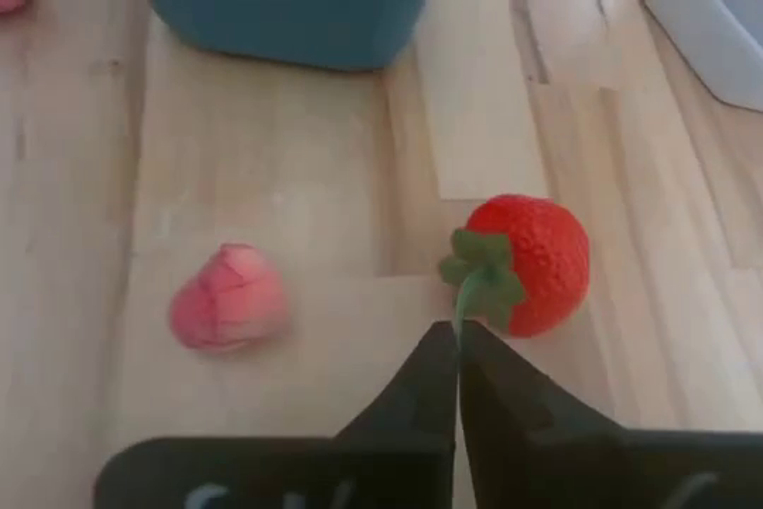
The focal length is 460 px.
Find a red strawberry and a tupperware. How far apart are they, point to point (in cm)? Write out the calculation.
Red strawberry: pixel (534, 266), depth ≈ 11.9 cm
Tupperware: pixel (291, 28), depth ≈ 13.4 cm
Offset across the image ≈ 9.6 cm
Depth offset = 13.4 - 11.9 = 1.5 cm
Distance = √(offset across the image² + depth offset²) = √(9.6² + 1.5²) = 9.7 cm
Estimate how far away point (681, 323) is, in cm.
15.7
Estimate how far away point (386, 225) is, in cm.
14.7
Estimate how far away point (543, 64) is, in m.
0.19
